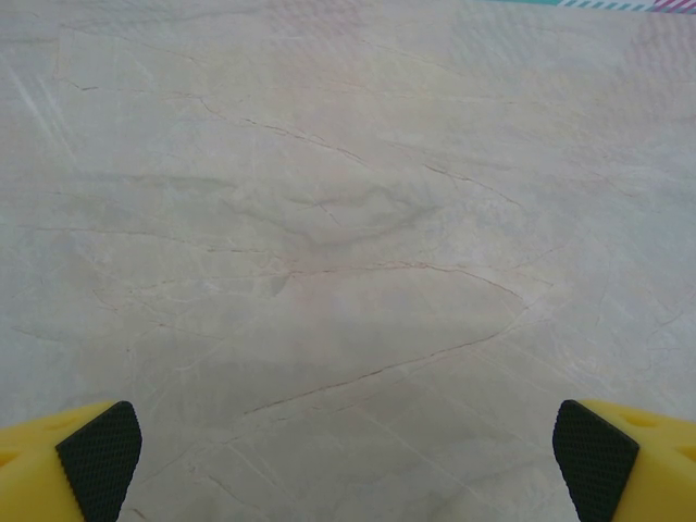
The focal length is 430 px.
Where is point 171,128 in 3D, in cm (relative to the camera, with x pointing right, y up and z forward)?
(-9.0, 7.0, 22.3)

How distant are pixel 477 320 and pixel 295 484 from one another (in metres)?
0.091

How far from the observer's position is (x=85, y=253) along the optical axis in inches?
6.96

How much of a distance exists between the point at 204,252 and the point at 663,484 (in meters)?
0.163

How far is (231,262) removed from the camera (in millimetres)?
179

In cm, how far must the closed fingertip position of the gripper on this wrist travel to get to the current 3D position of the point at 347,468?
5.3

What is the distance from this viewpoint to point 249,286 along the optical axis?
0.567 feet

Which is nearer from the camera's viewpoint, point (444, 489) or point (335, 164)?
point (444, 489)

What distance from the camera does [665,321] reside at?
175 millimetres

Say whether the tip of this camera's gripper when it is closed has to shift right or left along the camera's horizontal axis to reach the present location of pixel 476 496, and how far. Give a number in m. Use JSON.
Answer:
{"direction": "right", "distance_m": 0.042}

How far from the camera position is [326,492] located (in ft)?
0.431

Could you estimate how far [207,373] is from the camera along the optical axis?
151 millimetres

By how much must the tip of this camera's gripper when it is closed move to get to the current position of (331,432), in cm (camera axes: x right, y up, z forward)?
(-0.4, -2.1, 4.9)

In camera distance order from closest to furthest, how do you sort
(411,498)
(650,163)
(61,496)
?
(61,496) < (411,498) < (650,163)

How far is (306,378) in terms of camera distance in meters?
0.152

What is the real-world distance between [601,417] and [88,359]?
0.514 feet

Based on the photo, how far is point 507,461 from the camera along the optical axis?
13.9 cm

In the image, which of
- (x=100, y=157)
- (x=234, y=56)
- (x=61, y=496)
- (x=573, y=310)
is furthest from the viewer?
(x=234, y=56)

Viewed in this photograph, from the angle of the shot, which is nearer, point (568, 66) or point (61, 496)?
point (61, 496)

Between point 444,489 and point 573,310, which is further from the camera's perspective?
point 573,310

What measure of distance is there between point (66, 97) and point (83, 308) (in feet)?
0.459

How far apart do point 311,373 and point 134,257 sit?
3.56 inches

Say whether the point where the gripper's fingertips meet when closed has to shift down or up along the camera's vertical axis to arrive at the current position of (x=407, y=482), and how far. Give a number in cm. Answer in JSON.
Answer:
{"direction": "down", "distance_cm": 3.4}

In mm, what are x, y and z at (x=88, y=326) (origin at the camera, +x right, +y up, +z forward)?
(-95, -24, 158)

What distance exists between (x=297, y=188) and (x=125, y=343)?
10.1 cm

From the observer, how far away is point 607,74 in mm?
287

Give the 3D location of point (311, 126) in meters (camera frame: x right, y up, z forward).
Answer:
(-0.017, 0.075, 0.235)
